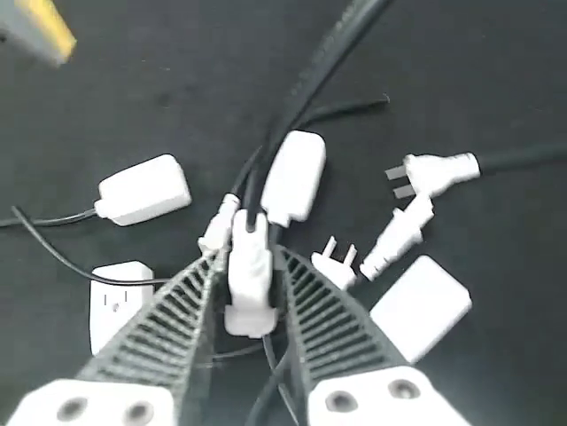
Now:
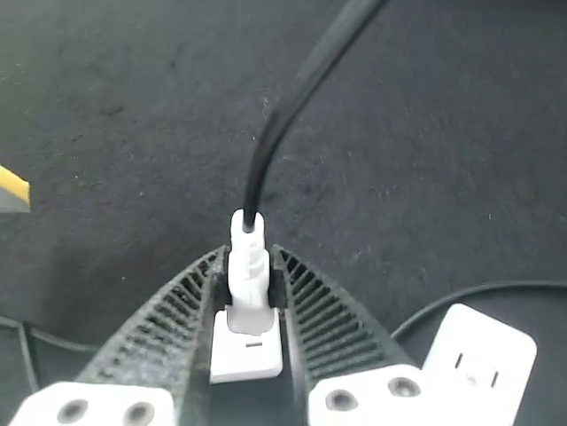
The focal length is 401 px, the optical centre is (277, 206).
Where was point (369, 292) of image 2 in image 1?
[233, 142]
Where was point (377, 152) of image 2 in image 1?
[226, 48]
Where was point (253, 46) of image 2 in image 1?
out of view
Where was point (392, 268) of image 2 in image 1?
[245, 123]
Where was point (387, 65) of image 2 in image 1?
out of view
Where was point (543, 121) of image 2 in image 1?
out of view
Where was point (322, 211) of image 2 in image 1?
[194, 99]
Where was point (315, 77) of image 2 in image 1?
on the gripper
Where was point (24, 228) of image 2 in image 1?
out of view
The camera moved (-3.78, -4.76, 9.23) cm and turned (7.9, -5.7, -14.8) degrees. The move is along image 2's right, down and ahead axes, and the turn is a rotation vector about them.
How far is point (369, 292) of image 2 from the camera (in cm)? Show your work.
Match in image 1: (233, 142)
Lens distortion: small
With the camera's turn undone = (233, 142) rotated by (-7.9, 5.7, 14.8) degrees = (283, 194)
Shift in y = 194 − 292 = -98 px
Pixels from centre = 194 − 206 = -12 px
Depth = (focal length × move down − pixels from centre × move ahead) / shift = (401 × (-4.76) − (-12) × 9.23) / (-98) = (-1908.76 − (-110.76)) / (-98) = -1798 / (-98) = 18.3 cm
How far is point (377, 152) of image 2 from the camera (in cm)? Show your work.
Match in image 1: (226, 48)
Lens distortion: small
With the camera's turn undone = (226, 48) rotated by (-7.9, 5.7, 14.8) degrees = (300, 106)
Shift in x = 300 − 377 = -77 px
Pixels from centre = 300 − 277 = 23 px
Depth = (focal length × move right − pixels from centre × move ahead) / shift = (401 × (-3.78) − 23 × 9.23) / (-77) = (-1515.78 − 212.29) / (-77) = -1728.07 / (-77) = 22.4 cm
